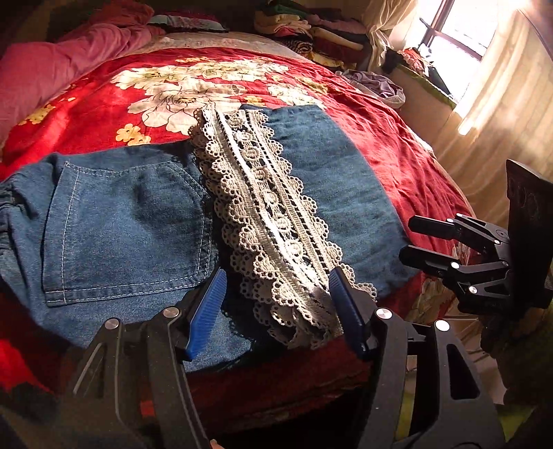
Q: Would you say the point at (344,162) or the point at (235,220) is farther from the camera?
A: The point at (344,162).
Q: Camera distance of the point at (101,304)?
A: About 7.9 cm.
Q: Estimate the true distance between the point at (235,220) and the point at (344,162).
A: About 13.2 cm.
